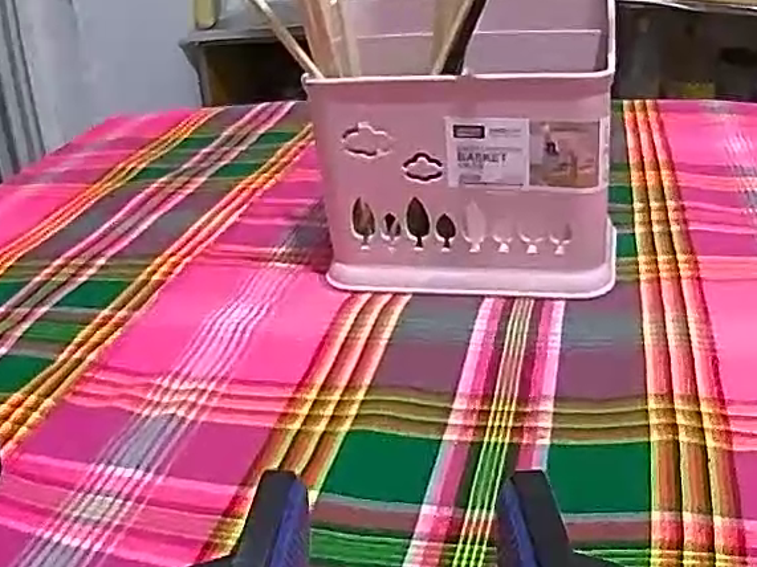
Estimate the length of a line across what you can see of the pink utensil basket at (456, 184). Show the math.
Actual size ≈ 13.9 cm
Edges: (316, 143), (609, 141)
Size in pixels = √((609 - 316)² + (143 - 141)²) = 293 px
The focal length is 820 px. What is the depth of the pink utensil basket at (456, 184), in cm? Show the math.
Depth = focal length × actual size / size in pixels = 820 × 13.9 / 293 = 38.9 cm
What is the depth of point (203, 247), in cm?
48.3
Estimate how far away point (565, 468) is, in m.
0.277
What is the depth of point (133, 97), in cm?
139.3
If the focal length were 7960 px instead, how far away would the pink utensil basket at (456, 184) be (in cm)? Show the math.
Depth = focal length × actual size / size in pixels = 7960 × 13.9 / 293 = 377.6 cm
